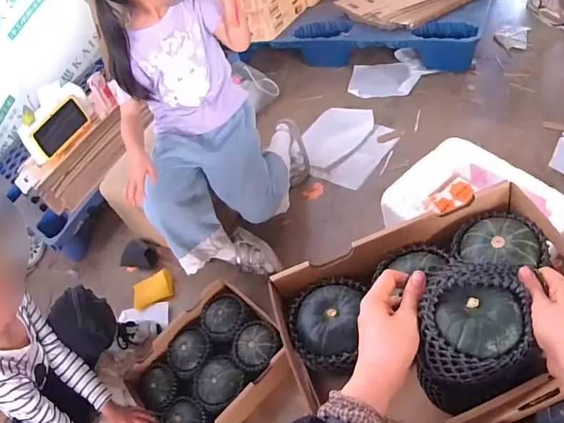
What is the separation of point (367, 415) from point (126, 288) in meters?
1.056

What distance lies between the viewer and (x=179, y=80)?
953 mm

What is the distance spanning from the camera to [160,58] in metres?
0.926

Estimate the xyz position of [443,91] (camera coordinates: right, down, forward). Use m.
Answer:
(0.526, -0.416, 1.371)

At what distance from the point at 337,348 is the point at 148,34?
77.9cm

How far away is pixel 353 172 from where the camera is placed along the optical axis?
119.5cm

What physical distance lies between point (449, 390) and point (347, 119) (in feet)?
3.357

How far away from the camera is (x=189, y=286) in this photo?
111.1cm

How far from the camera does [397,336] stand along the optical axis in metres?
0.366

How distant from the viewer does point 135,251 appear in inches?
47.51

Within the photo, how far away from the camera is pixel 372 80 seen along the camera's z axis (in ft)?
4.861

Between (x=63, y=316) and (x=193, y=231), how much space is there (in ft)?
1.161

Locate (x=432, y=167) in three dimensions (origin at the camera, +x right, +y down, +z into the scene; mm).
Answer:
(355, -107, 994)

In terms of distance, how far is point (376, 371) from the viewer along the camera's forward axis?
1.130 feet

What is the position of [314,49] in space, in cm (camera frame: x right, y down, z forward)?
(8.9, -57.4, 149.1)

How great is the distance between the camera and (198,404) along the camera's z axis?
84.6 cm
